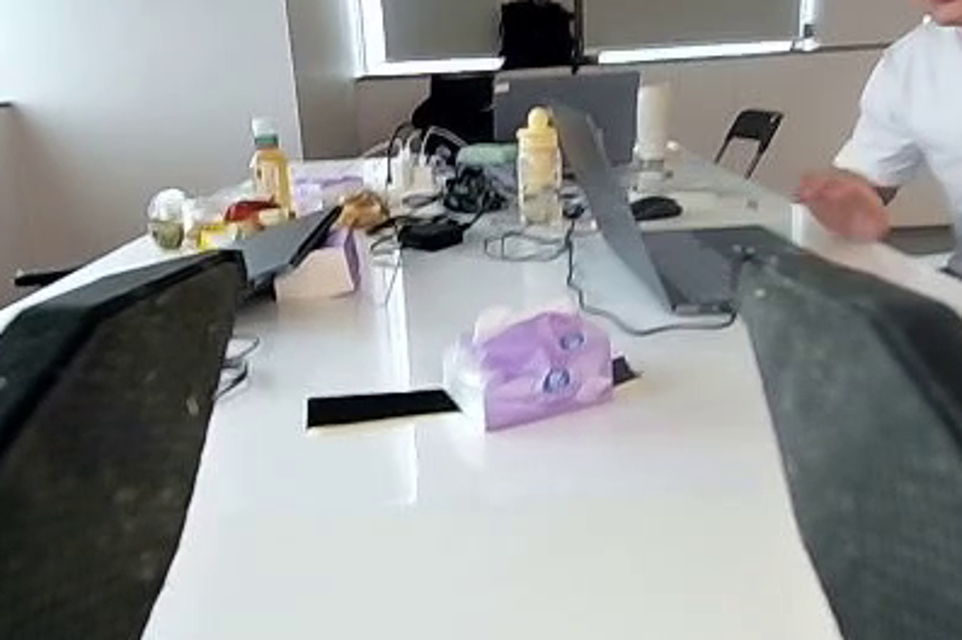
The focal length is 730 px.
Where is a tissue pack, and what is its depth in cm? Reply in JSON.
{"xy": [529, 364], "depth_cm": 56.7}
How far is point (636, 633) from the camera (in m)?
0.362
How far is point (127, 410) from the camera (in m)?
0.074
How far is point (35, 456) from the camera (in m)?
0.061
